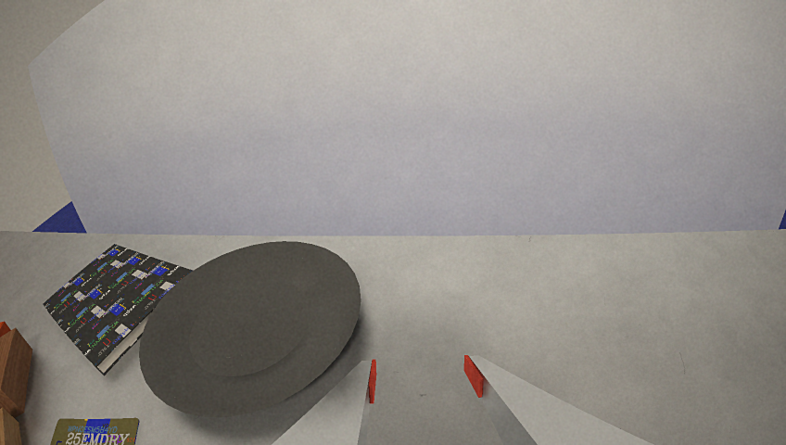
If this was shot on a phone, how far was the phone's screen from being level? 59°.
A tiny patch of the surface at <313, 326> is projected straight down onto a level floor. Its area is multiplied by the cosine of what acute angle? 26°.
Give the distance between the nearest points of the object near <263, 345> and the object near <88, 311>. 0.006 meters.
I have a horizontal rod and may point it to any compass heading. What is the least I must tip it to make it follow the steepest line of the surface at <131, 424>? 0°.
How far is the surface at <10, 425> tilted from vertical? 0°.
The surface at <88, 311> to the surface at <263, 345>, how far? 0.196 meters.
